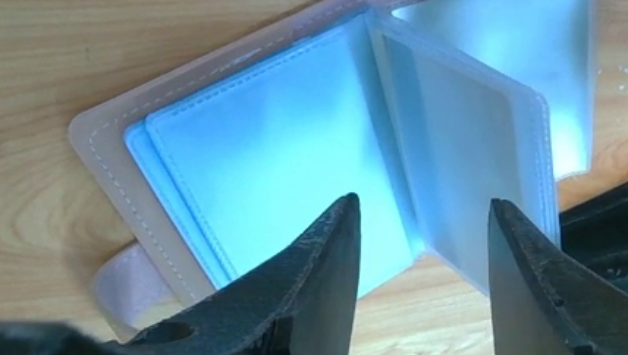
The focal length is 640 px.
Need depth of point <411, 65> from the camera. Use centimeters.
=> 15.8
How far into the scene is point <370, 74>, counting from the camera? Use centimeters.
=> 17.6
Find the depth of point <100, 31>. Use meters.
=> 0.152
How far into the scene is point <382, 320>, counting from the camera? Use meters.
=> 0.246
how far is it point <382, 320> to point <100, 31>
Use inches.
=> 5.9
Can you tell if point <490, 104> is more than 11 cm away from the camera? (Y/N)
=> Y
